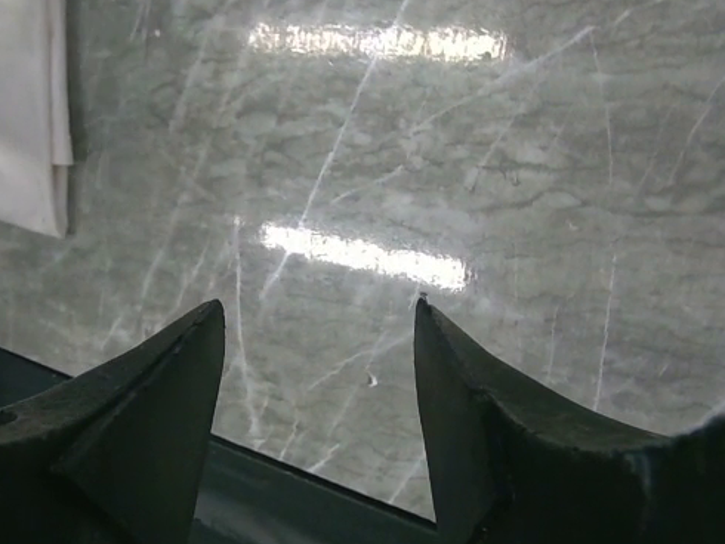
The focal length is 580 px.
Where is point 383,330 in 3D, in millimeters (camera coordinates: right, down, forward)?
(11, 32, 322)

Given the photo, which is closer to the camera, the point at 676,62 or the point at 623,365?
the point at 676,62

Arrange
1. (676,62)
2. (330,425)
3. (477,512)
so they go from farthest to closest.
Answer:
1. (330,425)
2. (676,62)
3. (477,512)

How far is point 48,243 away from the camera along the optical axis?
1.388 ft

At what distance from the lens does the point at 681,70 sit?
0.788 ft

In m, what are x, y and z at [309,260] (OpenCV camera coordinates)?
(-0.030, -0.007, 0.332)

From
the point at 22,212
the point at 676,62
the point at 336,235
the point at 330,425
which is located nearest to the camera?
the point at 676,62

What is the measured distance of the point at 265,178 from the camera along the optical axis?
0.333 m

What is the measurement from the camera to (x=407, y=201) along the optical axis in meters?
0.301

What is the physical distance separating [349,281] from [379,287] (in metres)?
0.018

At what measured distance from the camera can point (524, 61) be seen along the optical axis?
26.4cm

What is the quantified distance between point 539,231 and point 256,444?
22.3 centimetres

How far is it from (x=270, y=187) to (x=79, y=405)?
0.262 meters

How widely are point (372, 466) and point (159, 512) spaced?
261 mm

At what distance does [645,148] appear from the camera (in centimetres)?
25.2

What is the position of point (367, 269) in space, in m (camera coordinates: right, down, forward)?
(0.003, -0.001, 0.318)

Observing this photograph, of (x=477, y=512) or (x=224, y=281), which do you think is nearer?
(x=477, y=512)

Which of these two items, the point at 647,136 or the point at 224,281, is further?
the point at 224,281

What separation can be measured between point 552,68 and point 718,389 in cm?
15.9

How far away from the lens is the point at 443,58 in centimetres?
27.8

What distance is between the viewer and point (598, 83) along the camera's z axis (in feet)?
0.833

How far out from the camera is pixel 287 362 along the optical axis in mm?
353

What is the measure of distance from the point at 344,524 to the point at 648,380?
0.642 ft
